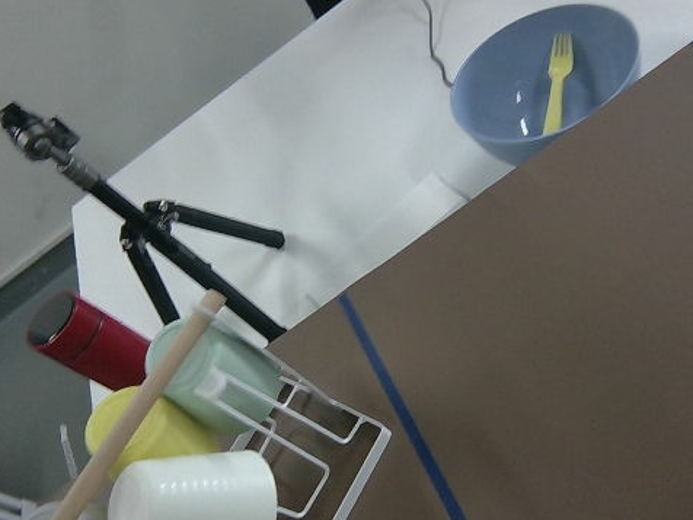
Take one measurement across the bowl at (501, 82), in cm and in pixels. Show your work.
Actual size ≈ 19.1 cm
Edges: (464, 129), (623, 16)
Apparent size = √((623 − 464)² + (129 − 16)²) = 195 px
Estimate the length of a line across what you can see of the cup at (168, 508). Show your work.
Actual size ≈ 10.1 cm
Edges: (108, 508), (275, 508)
Apparent size = 275 − 108 = 167 px
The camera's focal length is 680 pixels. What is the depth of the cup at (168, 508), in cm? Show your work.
Distance = focal length × actual size / apparent size = 680 × 10.1 / 167 = 41.1 cm
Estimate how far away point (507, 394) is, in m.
0.504
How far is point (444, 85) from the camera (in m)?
0.895
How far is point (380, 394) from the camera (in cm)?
55.6
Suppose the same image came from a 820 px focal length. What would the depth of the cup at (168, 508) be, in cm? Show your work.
Distance = focal length × actual size / apparent size = 820 × 10.1 / 167 = 49.6 cm
